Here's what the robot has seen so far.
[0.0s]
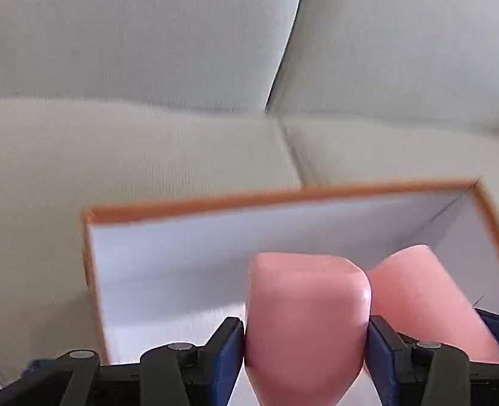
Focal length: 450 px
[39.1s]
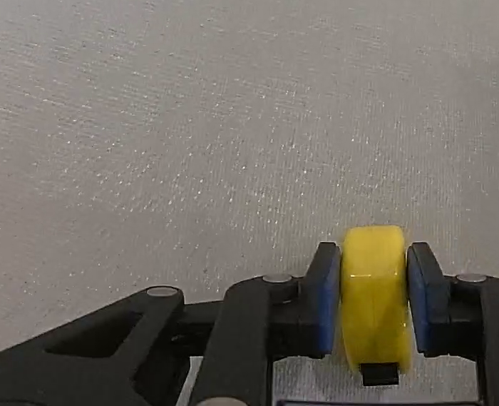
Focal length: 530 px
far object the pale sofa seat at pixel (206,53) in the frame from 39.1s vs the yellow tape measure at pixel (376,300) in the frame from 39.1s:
The pale sofa seat.
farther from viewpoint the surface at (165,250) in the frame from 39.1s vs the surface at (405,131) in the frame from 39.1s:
The surface at (405,131) in the frame from 39.1s.
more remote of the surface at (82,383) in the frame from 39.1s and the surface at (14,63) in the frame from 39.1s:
The surface at (14,63) in the frame from 39.1s.
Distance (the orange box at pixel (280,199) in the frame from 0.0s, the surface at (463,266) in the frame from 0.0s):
17 cm.
